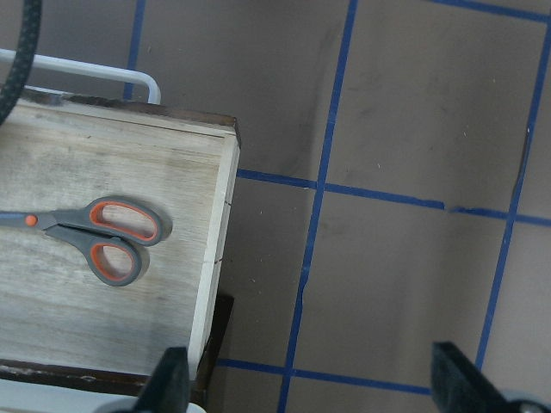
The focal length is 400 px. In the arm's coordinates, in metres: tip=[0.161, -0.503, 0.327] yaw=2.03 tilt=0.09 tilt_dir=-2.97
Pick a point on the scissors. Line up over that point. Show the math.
Scissors: at (89, 228)
Where the gripper would land: (283, 249)
Gap right in the picture ≈ -0.179 m
Gap up in the picture ≈ 0.039 m
Picture right, in the arm's axes = (cos(yaw), sin(yaw)) = (cos(2.03), sin(2.03)) = (-0.443, 0.896)
Picture up, in the arm's axes = (-sin(yaw), cos(yaw)) = (-0.896, -0.443)
Move = gap right × picture right + gap up × picture up = -0.179 × (-0.443, 0.896) + 0.039 × (-0.896, -0.443) = (0.044, -0.178) m
Goal = tip + move = (0.161, -0.503) + (0.044, -0.178) = (0.205, -0.681) m
Distance to move = √(0.044² + (-0.178)²) = 0.183 m
Lined up before moving (within 0.02 m)? 0.183 ≥ 0.02, so no
